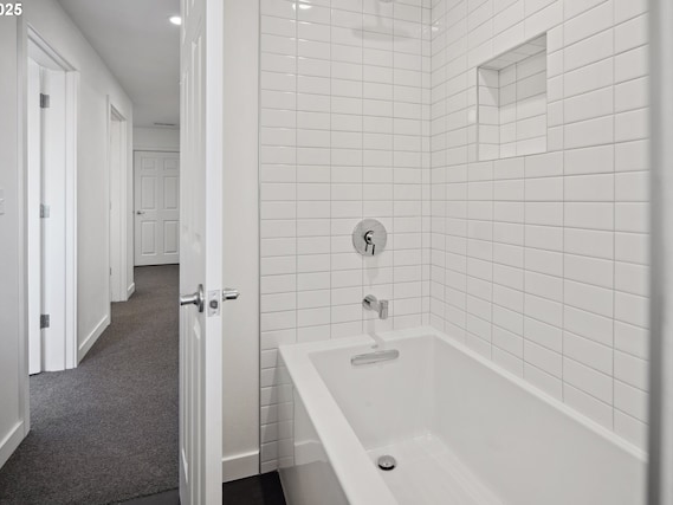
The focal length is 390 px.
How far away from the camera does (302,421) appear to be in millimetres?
1346

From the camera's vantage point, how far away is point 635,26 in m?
1.00

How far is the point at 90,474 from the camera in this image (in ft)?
5.81

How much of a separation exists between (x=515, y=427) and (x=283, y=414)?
0.92 meters

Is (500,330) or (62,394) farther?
(62,394)

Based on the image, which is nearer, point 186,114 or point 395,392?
point 186,114

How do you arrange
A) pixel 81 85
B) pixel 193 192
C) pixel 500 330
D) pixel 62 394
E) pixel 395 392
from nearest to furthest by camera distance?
1. pixel 193 192
2. pixel 500 330
3. pixel 395 392
4. pixel 62 394
5. pixel 81 85

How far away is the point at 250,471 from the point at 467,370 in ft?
3.54

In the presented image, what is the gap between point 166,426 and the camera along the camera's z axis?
2.16 metres

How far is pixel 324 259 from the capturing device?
6.05 feet

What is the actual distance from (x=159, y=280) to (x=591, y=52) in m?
6.06

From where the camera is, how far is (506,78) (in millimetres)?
1626

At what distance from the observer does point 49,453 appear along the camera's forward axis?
6.32ft

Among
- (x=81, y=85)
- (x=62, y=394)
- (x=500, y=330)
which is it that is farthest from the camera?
(x=81, y=85)

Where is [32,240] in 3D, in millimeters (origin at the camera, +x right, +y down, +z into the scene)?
(-2129, -82, 2787)

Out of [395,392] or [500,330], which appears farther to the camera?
[395,392]

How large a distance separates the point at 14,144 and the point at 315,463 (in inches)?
79.3

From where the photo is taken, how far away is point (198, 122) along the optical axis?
3.81 feet

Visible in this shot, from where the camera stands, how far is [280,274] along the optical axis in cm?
179

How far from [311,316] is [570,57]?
1400 millimetres

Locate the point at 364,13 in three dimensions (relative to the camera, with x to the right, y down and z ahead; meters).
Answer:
(0.14, -1.13, 1.85)

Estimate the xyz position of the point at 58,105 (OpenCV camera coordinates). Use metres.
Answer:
(-2.00, -1.06, 2.86)

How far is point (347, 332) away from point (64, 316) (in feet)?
7.30
